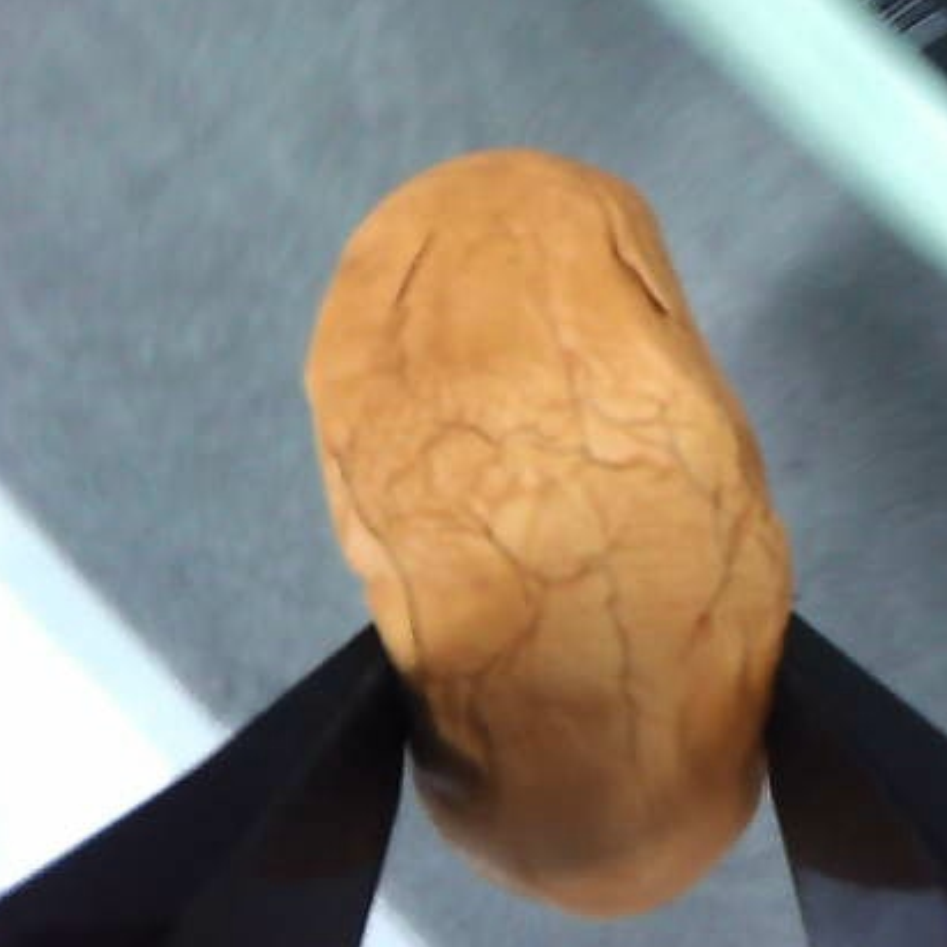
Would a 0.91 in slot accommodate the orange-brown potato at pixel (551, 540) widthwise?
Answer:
Nope
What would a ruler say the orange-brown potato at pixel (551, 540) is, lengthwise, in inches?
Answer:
3.4 in
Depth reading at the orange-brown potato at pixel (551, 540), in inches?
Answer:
4.0 in
